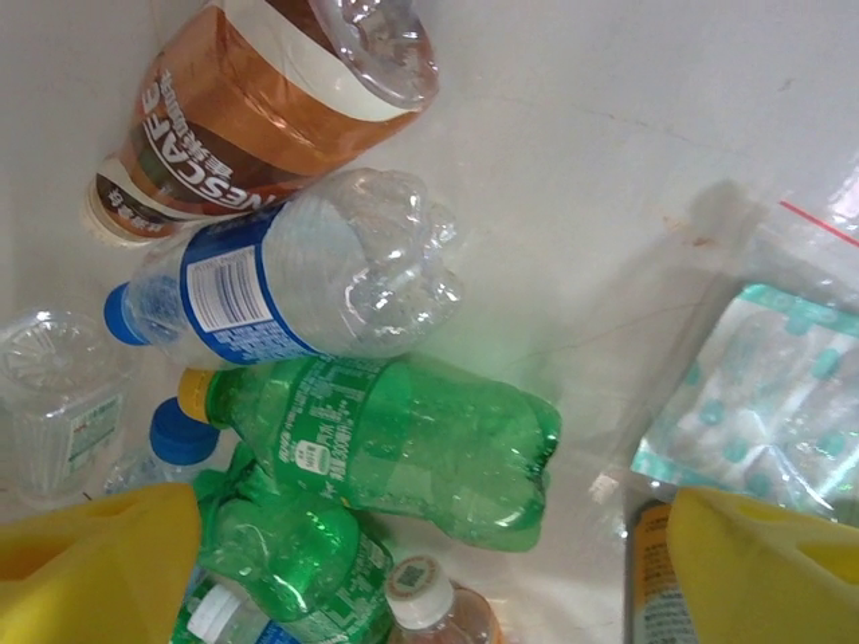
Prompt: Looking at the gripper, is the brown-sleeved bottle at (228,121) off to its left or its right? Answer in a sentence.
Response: The side of the gripper that the brown-sleeved bottle at (228,121) is on is the left.

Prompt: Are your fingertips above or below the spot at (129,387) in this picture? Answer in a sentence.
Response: The fingertips appear below the spot at (129,387) in the picture.

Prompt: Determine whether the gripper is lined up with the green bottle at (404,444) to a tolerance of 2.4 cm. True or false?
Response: false

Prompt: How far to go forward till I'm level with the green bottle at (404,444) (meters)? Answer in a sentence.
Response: The remaining forward travel before the fingers are even with the green bottle at (404,444) is 0.078 m.

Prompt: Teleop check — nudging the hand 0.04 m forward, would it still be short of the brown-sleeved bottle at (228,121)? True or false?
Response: true

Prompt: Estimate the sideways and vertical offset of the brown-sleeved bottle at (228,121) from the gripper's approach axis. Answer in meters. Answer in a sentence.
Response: To center the brown-sleeved bottle at (228,121) on the tool axis, the gripper moves 0.056 m left and 0.057 m up.

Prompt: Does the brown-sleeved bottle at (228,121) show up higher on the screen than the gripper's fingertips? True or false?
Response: True.

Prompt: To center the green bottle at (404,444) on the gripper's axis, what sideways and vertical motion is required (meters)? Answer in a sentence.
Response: To line the gripper up with the green bottle at (404,444) in its own frame, it should move 0.010 m left and 0.050 m down.

